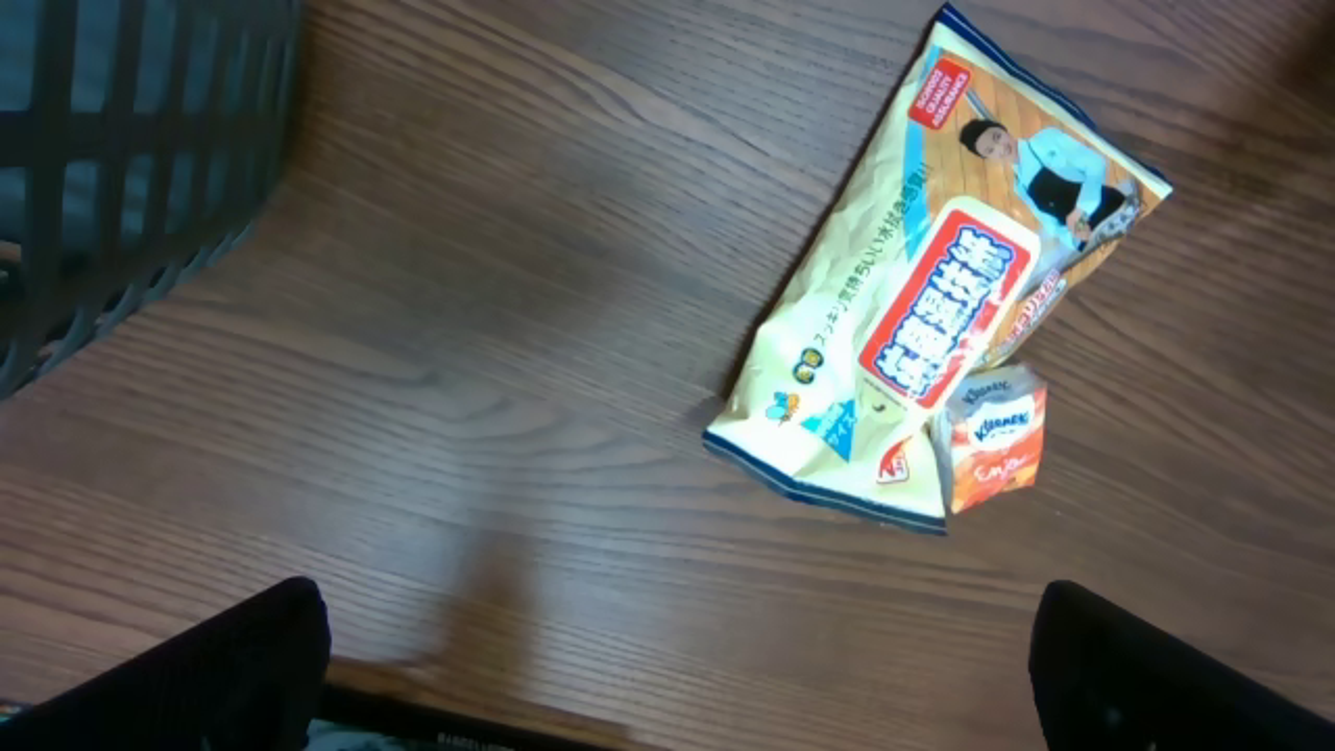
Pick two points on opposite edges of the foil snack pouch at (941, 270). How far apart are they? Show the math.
Physical size ≈ 23.6 cm
Edge pixels: (791, 497), (1059, 94)
Apparent size = √((1059 − 791)² + (497 − 94)²) = 484 px
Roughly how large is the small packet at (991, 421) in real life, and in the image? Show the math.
Physical size ≈ 6.2 cm
Edge pixels: (981, 374), (1007, 490)
Apparent size = √((1007 − 981)² + (490 − 374)²) = 119 px
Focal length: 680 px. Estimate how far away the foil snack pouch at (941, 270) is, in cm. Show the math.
Distance = focal length × physical size ÷ apparent size = 680 × 23.6 ÷ 484 = 33.2 cm
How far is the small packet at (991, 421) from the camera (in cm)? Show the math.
Distance = focal length × physical size ÷ apparent size = 680 × 6.2 ÷ 119 = 35.4 cm
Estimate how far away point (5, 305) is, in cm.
14.3
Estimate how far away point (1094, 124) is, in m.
0.332
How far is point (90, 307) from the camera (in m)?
0.176
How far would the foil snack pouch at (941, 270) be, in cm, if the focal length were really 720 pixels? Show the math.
Distance = focal length × physical size ÷ apparent size = 720 × 23.6 ÷ 484 = 35.1 cm
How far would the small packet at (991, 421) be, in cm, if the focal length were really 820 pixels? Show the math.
Distance = focal length × physical size ÷ apparent size = 820 × 6.2 ÷ 119 = 42.7 cm
